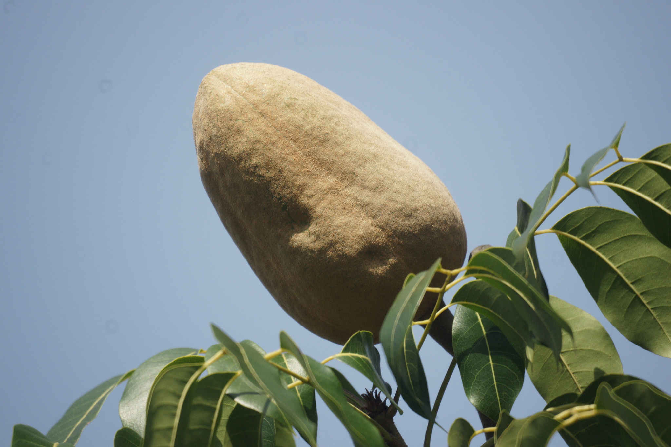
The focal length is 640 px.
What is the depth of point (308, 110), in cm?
28.8
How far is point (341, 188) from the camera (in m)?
0.274
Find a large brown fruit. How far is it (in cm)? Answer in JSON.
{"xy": [320, 197], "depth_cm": 27.3}
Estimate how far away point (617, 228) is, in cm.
24.5
